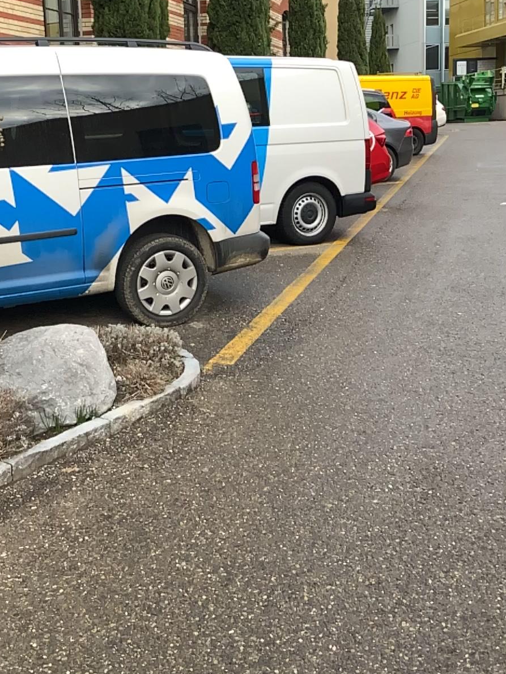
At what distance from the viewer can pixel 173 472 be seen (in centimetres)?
378

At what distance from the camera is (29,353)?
4158 millimetres

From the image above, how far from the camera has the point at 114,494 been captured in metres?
3.59

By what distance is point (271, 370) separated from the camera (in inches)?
194

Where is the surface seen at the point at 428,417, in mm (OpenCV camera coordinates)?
(817, 374, 4250)

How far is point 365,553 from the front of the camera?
311 centimetres

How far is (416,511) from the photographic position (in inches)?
133

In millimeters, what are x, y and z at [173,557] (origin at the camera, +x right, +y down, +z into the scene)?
(-266, 737, 3103)

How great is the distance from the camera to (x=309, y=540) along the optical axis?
320 cm

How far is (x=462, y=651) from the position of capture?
259 centimetres

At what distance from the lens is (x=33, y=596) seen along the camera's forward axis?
2.89 m

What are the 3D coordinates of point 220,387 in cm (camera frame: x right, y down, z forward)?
(-17, 26, 474)
